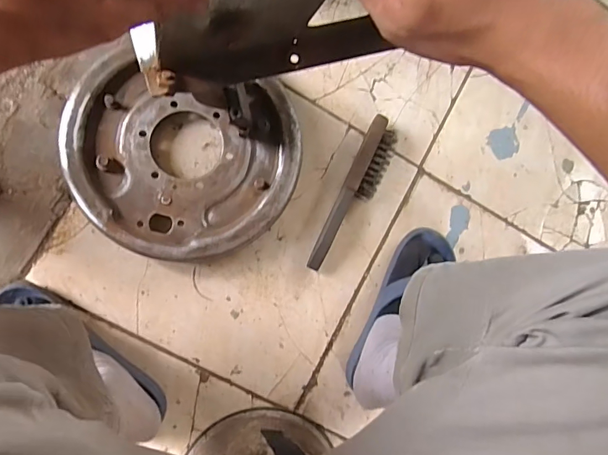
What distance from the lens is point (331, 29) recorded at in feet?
1.212

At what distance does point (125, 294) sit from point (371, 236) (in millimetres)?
352

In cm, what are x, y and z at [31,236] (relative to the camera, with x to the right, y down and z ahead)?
(-35.6, 1.1, 57.1)

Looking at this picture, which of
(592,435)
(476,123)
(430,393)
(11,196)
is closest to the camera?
(592,435)

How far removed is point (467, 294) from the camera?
1.378 feet

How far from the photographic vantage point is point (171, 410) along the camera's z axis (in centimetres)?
58.8

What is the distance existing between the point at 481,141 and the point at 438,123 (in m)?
0.078

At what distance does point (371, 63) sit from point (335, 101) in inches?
3.17

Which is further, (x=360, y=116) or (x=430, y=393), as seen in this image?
(x=360, y=116)

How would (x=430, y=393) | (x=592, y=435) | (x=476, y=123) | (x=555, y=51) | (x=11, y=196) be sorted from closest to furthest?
(x=555, y=51), (x=592, y=435), (x=430, y=393), (x=11, y=196), (x=476, y=123)

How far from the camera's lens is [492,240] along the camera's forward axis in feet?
2.235

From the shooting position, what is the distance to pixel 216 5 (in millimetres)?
280

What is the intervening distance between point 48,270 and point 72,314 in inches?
7.07

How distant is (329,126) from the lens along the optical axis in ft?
2.086

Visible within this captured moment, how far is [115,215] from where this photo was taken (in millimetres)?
550

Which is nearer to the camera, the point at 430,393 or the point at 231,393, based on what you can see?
the point at 430,393

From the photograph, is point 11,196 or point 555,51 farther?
point 11,196

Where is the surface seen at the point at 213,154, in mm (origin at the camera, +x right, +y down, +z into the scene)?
(-126, -101, 606)

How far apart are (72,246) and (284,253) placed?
11.09 inches

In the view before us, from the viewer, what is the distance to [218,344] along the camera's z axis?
604 millimetres

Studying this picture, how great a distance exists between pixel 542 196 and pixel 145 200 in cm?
59.4

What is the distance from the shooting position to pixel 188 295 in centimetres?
59.8

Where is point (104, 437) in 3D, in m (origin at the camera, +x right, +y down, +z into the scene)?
(-0.136, 0.143, 0.298)
